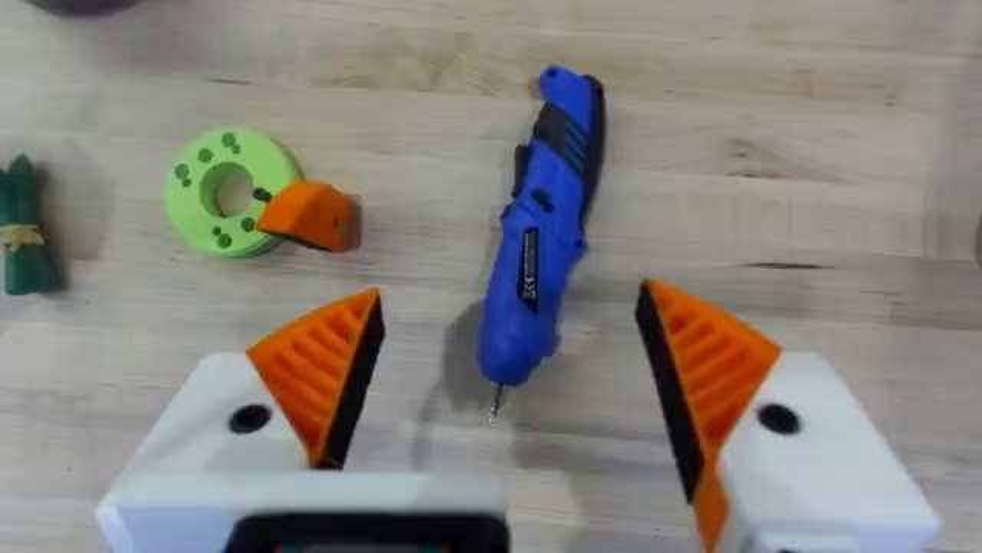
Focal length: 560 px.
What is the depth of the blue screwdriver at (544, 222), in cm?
35.3
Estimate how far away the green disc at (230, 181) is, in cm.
38.1
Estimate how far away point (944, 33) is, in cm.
38.4
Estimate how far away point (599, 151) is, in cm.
36.0
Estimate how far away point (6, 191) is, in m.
0.385
